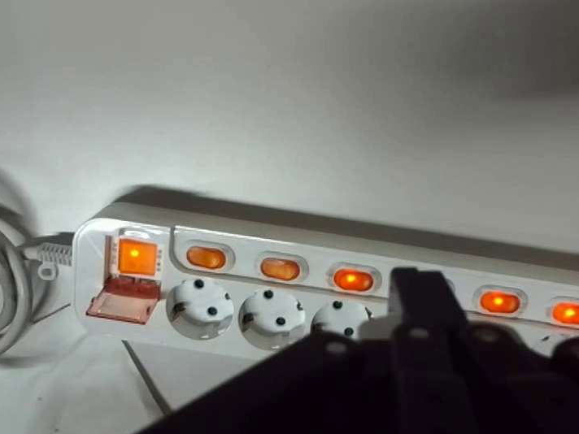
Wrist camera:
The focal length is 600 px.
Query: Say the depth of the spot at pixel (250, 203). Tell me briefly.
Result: 364 mm or so.
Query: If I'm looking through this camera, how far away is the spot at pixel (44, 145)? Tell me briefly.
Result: 364 mm.
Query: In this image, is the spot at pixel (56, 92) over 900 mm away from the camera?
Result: no
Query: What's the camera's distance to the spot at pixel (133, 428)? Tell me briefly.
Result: It's 404 mm away.
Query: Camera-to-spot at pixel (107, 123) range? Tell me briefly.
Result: Roughly 357 mm.
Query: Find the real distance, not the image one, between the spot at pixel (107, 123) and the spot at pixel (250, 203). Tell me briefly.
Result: Roughly 95 mm.
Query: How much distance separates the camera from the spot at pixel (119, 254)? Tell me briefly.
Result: That's 344 mm.
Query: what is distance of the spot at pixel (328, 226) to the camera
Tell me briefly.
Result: Approximately 364 mm.
